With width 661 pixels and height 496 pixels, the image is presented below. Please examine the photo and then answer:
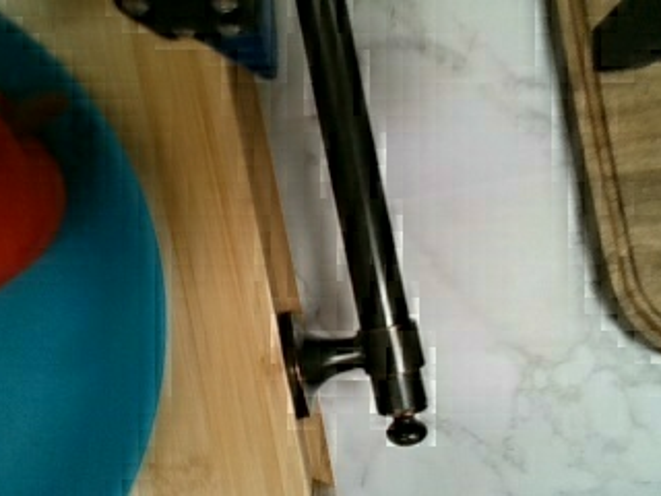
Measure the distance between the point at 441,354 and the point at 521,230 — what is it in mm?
79

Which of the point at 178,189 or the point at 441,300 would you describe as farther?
the point at 441,300

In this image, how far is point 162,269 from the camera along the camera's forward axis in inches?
7.81

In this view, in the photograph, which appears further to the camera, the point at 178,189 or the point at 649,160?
the point at 649,160

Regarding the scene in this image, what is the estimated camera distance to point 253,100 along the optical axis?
1.076 ft

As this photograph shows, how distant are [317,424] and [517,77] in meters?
0.212

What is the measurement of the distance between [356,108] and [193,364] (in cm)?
12.2

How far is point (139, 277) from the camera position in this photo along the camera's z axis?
199mm

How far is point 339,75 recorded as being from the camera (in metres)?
0.261

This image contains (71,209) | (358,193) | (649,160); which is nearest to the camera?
(71,209)

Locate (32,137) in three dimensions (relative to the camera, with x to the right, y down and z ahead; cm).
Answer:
(-8.8, -3.3, 18.5)

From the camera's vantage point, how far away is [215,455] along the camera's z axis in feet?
0.709

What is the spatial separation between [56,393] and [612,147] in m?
0.283

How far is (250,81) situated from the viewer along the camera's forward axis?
0.330 meters

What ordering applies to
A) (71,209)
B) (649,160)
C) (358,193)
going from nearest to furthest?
(71,209), (358,193), (649,160)

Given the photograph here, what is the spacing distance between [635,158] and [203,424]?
0.253m

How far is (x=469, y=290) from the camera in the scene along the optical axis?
34.7 cm

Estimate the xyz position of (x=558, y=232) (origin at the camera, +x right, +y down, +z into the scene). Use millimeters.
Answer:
(122, -8, 346)

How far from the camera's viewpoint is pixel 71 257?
8.19 inches

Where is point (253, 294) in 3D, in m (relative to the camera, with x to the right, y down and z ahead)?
(-0.026, 0.016, 0.217)

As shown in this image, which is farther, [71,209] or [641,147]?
[641,147]

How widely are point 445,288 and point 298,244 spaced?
0.272 ft

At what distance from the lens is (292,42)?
35.1 cm
